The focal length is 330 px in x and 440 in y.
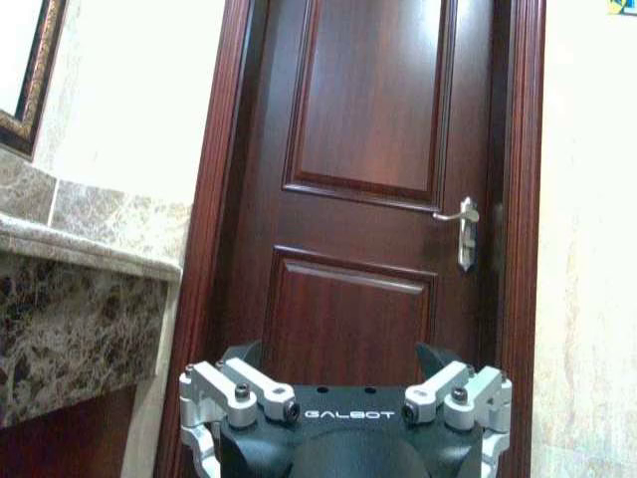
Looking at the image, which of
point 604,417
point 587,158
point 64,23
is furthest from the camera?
point 64,23

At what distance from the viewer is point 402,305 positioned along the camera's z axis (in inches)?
33.13

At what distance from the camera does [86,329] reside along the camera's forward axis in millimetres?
533

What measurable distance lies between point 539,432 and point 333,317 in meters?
0.49

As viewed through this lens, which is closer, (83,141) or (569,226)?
(569,226)

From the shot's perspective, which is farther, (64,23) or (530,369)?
(64,23)

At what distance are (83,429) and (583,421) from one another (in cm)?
107.0

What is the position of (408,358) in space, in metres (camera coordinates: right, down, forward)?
(0.217, 0.222, 0.824)

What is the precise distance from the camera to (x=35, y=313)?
1.455ft

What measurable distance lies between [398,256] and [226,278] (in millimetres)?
459

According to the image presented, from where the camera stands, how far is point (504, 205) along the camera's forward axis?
0.76m

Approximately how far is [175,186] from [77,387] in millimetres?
417

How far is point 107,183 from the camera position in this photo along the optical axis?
0.84m

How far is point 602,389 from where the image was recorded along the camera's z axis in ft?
2.26

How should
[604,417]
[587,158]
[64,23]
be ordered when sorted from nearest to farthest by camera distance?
[604,417]
[587,158]
[64,23]

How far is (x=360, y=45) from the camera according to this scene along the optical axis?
0.94m

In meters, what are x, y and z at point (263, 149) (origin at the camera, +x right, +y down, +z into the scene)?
(-0.172, -0.198, 0.915)

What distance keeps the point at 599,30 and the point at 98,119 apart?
1312mm

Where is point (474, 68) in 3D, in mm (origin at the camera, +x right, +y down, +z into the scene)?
(425, -369, 906)

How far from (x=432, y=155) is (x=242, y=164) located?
52.2cm

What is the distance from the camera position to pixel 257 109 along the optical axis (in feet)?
3.06

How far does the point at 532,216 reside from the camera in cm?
72.8

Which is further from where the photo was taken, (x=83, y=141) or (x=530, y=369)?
(x=83, y=141)
